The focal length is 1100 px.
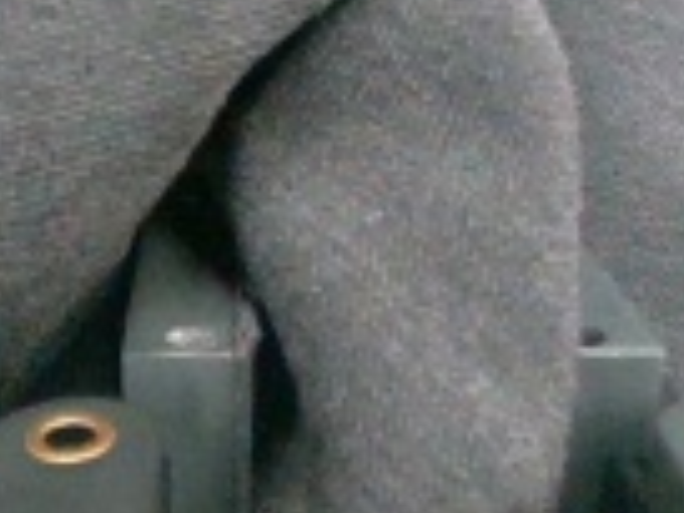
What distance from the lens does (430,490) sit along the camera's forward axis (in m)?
0.078

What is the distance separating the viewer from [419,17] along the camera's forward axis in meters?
0.087

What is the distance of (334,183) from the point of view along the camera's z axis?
0.086 metres

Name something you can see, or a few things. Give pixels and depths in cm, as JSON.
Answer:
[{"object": "grey-black fabric", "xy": [389, 354], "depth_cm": 8.1}]

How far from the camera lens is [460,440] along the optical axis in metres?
0.078

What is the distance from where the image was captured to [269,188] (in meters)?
0.087

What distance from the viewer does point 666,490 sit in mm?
72

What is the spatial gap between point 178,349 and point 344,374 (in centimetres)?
1.2

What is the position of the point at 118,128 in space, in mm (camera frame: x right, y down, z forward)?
(-17, -10, 82)

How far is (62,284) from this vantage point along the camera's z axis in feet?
0.274

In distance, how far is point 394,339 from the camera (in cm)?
8.1

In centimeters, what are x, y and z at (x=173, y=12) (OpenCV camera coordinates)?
(-1.3, -1.9, 8.2)
